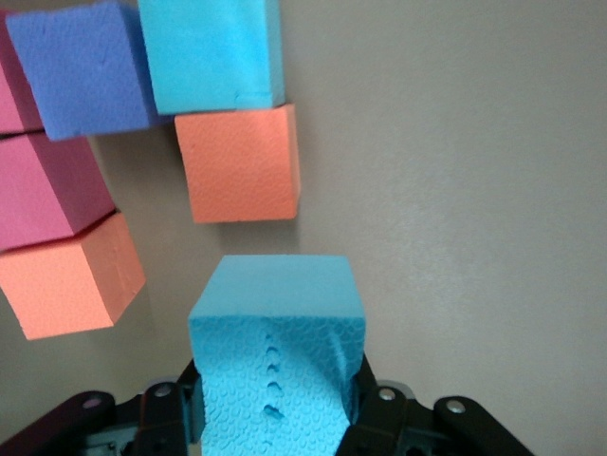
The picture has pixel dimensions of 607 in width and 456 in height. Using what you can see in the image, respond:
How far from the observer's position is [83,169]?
0.797 ft

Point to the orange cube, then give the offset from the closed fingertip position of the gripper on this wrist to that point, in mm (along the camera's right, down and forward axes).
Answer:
[238,163], offset (-26, -98, 31)

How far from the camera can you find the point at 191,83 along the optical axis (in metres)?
0.183

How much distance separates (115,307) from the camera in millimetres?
245

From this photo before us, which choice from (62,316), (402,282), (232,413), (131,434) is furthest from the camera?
(402,282)

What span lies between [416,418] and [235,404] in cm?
6.1

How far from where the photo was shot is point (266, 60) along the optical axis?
179 millimetres

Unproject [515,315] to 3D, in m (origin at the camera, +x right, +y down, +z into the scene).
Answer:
(0.167, 0.067, 0.291)

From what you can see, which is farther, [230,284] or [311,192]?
[311,192]

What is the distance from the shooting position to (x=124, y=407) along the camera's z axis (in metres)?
0.114

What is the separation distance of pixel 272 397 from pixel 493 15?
0.241 m

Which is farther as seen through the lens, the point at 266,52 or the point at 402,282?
the point at 402,282

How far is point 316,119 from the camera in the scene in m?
0.244

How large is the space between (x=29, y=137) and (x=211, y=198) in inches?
4.03

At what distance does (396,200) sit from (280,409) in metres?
0.175

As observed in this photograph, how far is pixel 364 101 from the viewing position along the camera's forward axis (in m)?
0.239

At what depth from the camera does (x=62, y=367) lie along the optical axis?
330 mm

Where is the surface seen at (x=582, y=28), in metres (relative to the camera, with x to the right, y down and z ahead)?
(0.165, -0.121, 0.218)

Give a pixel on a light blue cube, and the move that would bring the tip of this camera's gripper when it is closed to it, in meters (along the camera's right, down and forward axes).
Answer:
(276, 365), offset (0.000, -0.017, -0.041)
